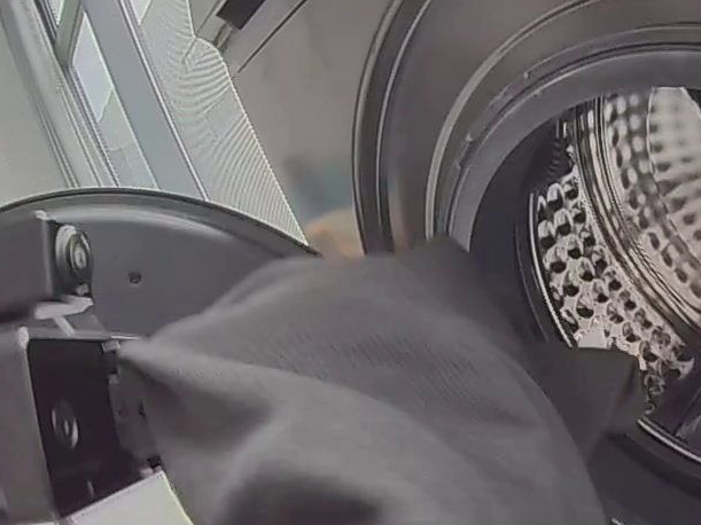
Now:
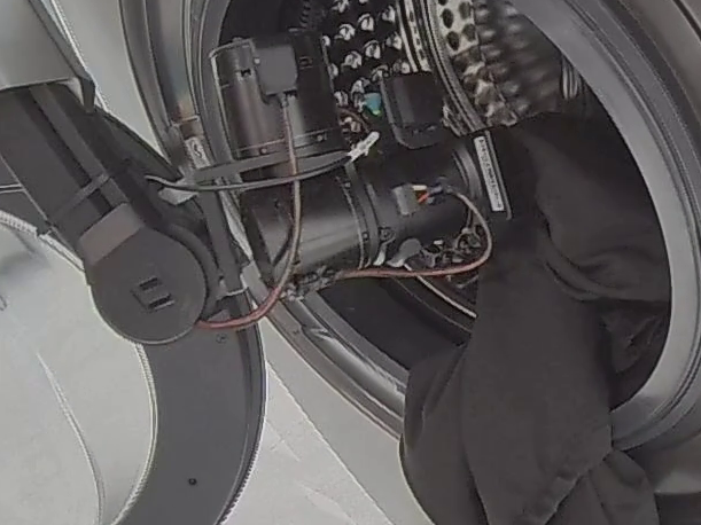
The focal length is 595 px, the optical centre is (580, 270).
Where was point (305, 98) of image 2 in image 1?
moved
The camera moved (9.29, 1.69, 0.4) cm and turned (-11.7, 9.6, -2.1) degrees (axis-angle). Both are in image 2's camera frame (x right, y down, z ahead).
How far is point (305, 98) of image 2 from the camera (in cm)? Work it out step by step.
In image 1: it moved, so can't triangulate
Depth ≈ 23.8 cm
